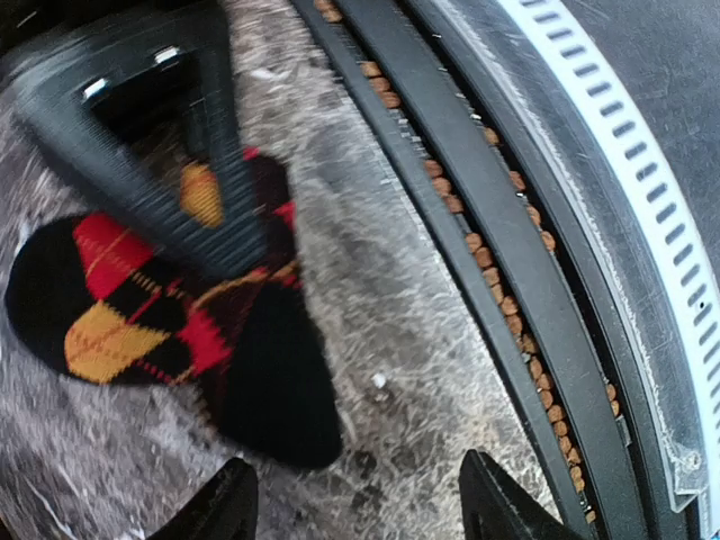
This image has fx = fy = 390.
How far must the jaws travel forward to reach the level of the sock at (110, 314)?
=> About 5.8 cm, forward only.
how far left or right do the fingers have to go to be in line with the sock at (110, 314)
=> Best guess: 10.4 cm to the left.
